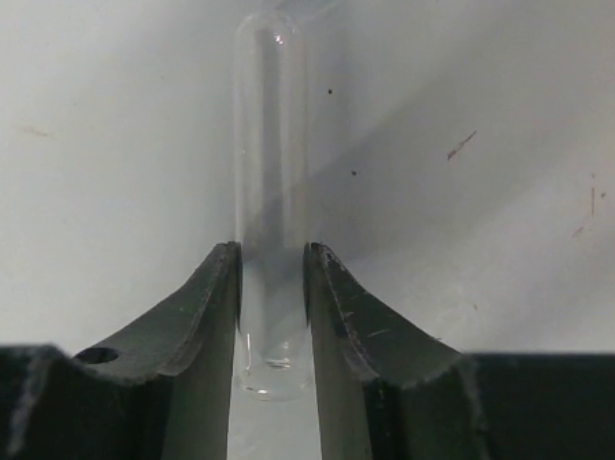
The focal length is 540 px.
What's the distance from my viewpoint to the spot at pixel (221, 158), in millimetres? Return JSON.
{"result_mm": 151}
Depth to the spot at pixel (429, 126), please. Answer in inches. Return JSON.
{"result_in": 5.8}
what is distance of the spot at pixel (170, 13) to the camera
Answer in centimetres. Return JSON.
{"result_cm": 14.6}
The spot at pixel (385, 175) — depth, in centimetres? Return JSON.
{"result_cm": 15.0}
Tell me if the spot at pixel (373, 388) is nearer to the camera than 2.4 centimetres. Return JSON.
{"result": false}
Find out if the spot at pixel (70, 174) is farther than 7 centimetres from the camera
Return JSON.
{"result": true}
